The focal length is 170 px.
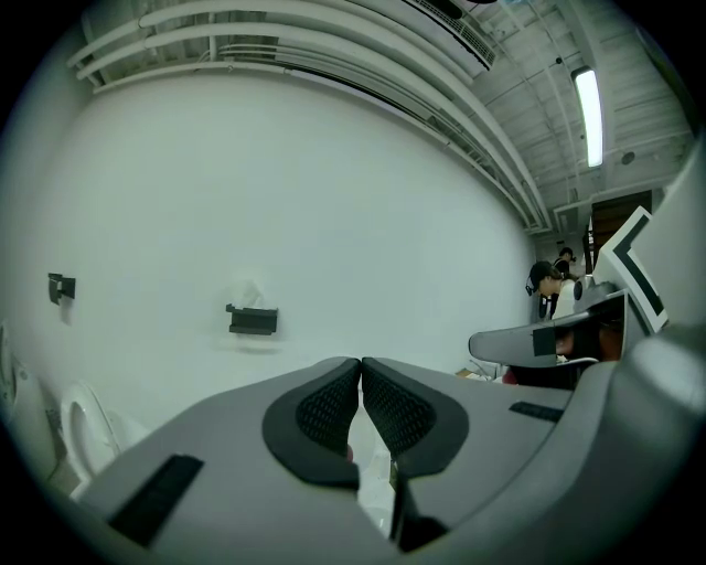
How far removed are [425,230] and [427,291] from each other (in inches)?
14.44

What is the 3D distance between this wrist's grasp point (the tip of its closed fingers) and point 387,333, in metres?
0.705

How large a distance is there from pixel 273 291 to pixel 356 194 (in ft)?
1.907

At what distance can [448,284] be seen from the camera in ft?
3.222

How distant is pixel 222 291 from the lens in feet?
1.656

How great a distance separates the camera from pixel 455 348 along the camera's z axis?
38.63 inches

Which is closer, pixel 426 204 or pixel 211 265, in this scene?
pixel 211 265

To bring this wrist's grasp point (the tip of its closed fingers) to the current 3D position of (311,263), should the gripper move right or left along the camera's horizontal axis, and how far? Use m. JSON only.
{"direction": "left", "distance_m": 0.183}

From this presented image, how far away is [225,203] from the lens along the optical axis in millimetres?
518

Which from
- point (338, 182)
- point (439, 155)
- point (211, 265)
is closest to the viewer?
point (211, 265)

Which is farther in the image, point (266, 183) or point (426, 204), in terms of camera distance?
point (426, 204)

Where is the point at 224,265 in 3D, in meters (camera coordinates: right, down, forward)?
(-0.475, -0.051, 0.513)

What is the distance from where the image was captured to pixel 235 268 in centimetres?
53.0

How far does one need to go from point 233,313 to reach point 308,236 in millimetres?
407

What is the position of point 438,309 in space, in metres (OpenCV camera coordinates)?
(0.494, 0.179, 0.927)

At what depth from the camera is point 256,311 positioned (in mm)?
476

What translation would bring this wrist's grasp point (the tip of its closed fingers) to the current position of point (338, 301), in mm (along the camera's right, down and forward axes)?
(-80, 39, 573)

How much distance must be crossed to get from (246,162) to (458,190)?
146.9 centimetres

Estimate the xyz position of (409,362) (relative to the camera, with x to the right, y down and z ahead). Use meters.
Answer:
(0.289, 0.444, 0.814)

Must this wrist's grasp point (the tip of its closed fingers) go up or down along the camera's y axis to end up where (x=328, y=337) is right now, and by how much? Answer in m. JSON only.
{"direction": "down", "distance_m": 0.182}

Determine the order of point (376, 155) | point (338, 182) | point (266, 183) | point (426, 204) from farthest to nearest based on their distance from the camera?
point (426, 204)
point (376, 155)
point (338, 182)
point (266, 183)

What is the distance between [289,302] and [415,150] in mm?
1283

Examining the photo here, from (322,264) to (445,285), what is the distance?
76.0 cm

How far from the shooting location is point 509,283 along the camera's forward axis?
148.4cm

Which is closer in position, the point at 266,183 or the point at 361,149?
the point at 266,183

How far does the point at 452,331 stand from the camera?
38.36 inches

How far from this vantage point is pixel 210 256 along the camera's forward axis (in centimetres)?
49.1
